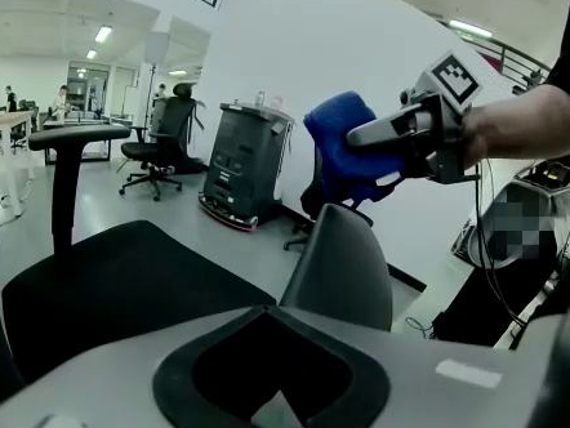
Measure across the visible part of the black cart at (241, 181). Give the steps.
Actual span ~ 99.9 cm
Edges: (232, 225), (258, 106)
Span in pixels = sqrt((258 - 232)**2 + (225 - 106)**2) = 122 px
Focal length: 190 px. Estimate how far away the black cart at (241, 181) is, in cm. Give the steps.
Distance from the camera = focal length * actual span / span in pixels = 190 * 99.9 / 122 = 155.6 cm
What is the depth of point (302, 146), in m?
2.010
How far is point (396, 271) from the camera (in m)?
1.624
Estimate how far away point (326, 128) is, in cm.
22.7
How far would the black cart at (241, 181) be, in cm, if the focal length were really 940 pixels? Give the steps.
Distance from the camera = focal length * actual span / span in pixels = 940 * 99.9 / 122 = 769.7 cm
